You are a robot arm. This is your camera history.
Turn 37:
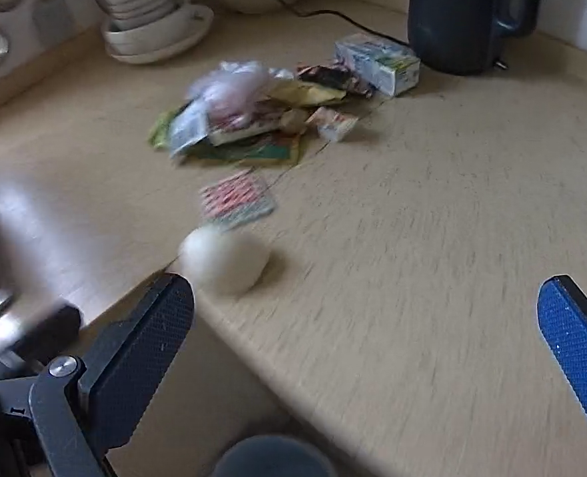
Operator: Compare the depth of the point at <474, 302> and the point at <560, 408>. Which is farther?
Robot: point at <474, 302>
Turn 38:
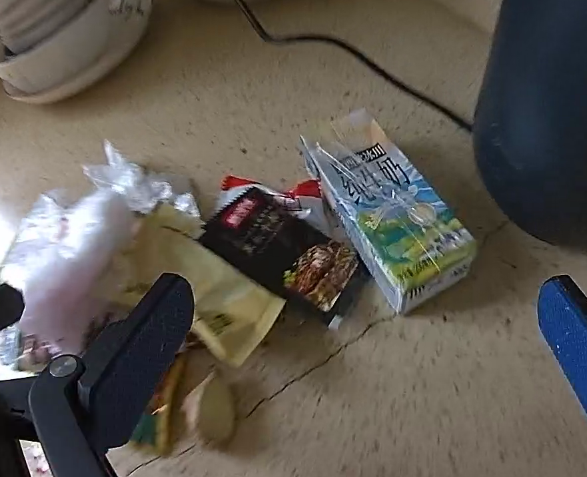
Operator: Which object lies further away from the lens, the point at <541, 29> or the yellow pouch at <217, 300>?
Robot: yellow pouch at <217, 300>
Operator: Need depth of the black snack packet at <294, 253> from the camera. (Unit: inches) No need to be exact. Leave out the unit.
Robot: 9
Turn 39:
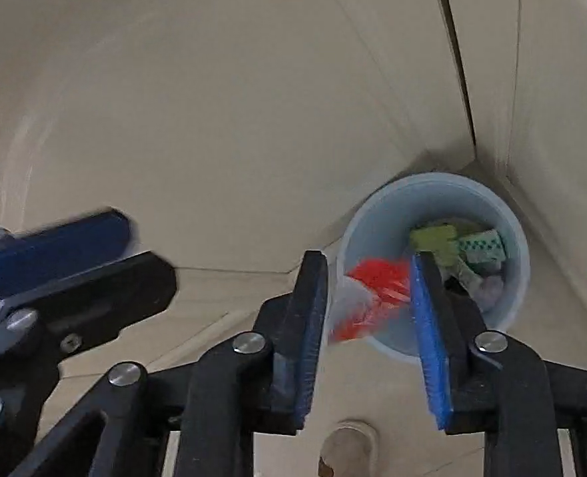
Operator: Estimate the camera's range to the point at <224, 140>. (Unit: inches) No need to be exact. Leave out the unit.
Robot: 11
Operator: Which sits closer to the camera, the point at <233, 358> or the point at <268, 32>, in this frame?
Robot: point at <233, 358>
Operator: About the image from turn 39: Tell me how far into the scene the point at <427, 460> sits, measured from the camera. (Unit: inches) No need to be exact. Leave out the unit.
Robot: 25
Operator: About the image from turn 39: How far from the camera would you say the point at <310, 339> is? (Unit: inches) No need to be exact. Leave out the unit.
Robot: 4
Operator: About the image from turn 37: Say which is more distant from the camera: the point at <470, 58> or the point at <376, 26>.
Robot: point at <376, 26>
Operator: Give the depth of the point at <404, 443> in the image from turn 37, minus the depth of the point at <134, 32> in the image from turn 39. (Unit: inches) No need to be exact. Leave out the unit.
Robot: 3
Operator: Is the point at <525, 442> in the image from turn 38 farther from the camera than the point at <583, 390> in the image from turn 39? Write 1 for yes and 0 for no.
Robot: 1
